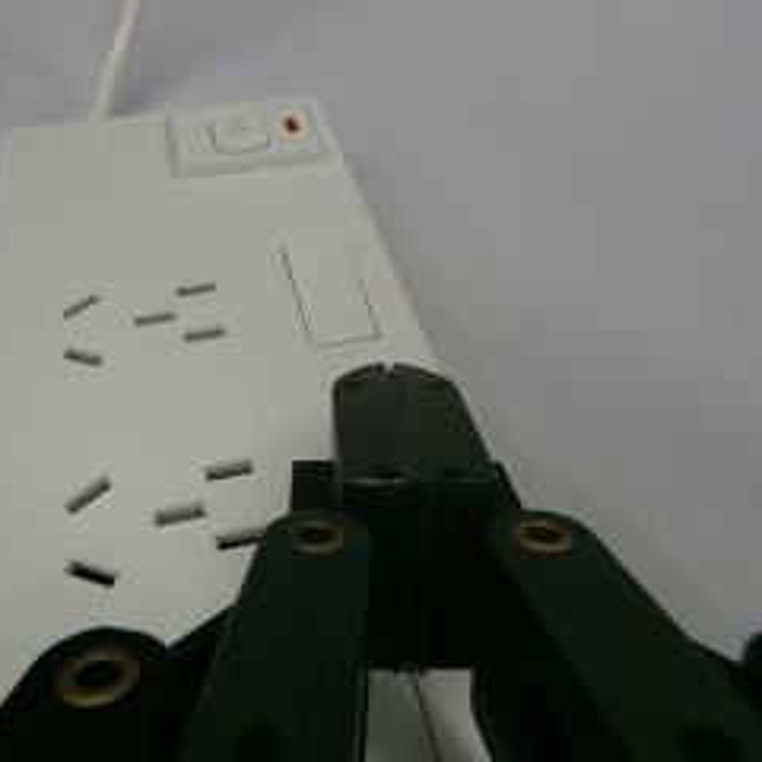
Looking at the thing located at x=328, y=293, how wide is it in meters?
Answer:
0.014
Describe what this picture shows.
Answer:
A dark robotic gripper with closed jaws is positioned over a white power strip with several socket slots, a power button and a red indicator, lying on a plain pale grey surface.
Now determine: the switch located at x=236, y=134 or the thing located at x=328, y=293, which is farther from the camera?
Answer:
switch
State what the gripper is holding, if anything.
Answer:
The gripper's jaws are closed and hold nothing that can be seen.
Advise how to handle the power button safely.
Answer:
Press it gently with closed fingertips.
